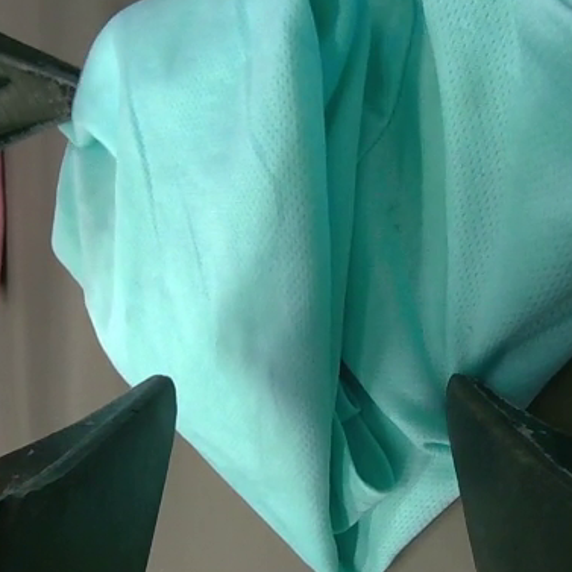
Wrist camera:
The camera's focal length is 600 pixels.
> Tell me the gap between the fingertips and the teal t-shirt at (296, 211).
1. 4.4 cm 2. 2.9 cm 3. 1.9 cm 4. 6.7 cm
1
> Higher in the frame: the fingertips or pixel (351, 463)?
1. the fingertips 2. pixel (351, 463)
1
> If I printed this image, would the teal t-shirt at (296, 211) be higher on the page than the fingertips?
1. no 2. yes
2
